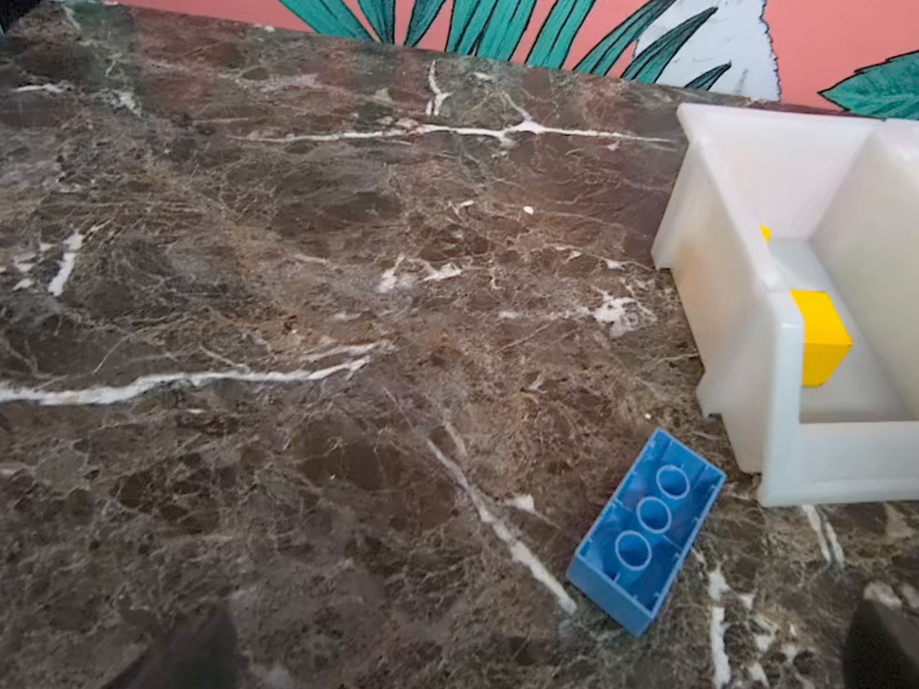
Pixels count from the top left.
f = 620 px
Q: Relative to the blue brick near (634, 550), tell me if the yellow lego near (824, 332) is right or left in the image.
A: right
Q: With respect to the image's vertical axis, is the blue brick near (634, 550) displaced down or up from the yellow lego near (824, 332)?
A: down
